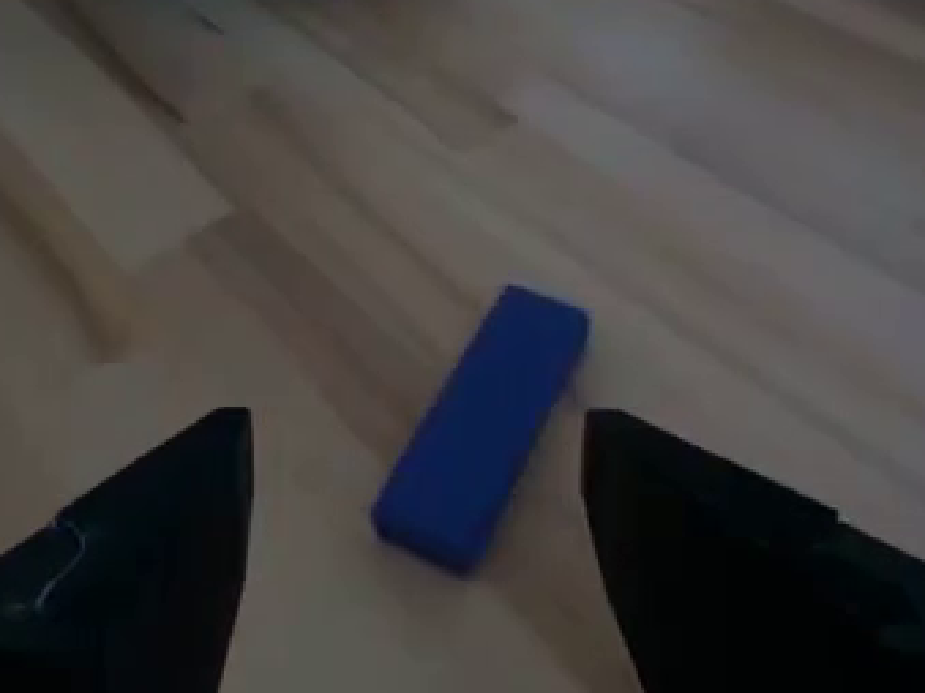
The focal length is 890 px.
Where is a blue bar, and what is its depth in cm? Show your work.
Location: (484, 421)
Endpoints: (434, 400), (531, 449)
Size in the image = √((531 − 434)² + (449 − 400)²) = 109 px
True size ≈ 2.5 cm
Distance from the camera = focal length × true size ÷ size in the image = 890 × 2.5 ÷ 109 = 20.4 cm
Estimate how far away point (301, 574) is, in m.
0.206
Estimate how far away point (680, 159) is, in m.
0.280
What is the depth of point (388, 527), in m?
0.200
